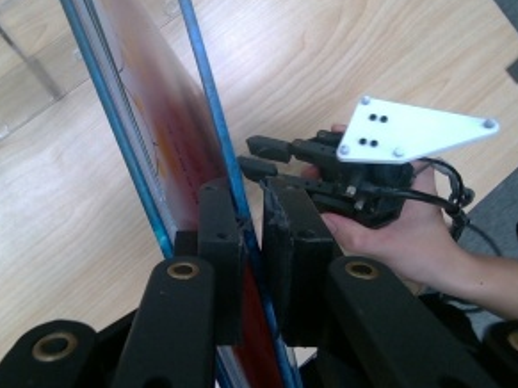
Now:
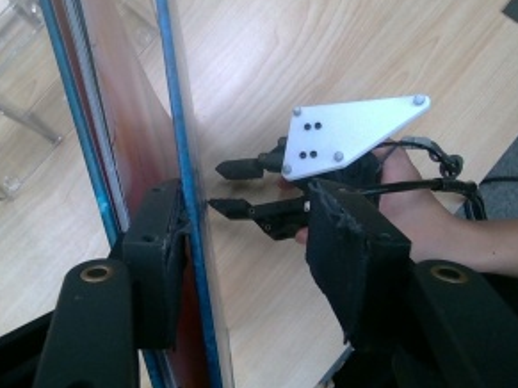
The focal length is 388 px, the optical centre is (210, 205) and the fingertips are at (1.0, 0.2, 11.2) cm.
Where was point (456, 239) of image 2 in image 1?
[453, 263]
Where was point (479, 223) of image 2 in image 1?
[473, 254]
